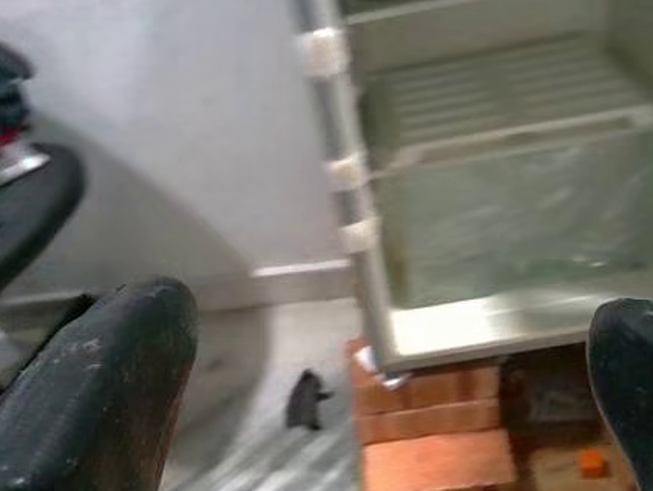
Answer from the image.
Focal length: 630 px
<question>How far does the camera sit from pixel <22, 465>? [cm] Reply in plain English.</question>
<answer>Seen from the camera, pixel <22, 465> lies at a depth of 5.8 centimetres.</answer>
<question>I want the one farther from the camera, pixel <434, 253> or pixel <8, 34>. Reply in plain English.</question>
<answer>Checking pixel <434, 253> against pixel <8, 34>, the farther from the camera turns out to be pixel <8, 34>.</answer>
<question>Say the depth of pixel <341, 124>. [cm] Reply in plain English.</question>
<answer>The distance between the lens and pixel <341, 124> is 61.7 centimetres.</answer>
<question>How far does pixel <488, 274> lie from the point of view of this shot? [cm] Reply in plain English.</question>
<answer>Seen from the camera, pixel <488, 274> lies at a depth of 84.2 centimetres.</answer>
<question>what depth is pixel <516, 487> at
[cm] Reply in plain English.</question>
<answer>Along the camera's viewing axis, pixel <516, 487> is 82.4 centimetres out.</answer>
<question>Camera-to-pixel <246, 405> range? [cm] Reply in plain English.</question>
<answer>The depth of pixel <246, 405> is 109.4 centimetres.</answer>
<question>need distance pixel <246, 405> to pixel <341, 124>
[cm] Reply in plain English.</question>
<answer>Straight-line distance, pixel <246, 405> to pixel <341, 124>: 64.0 centimetres.</answer>
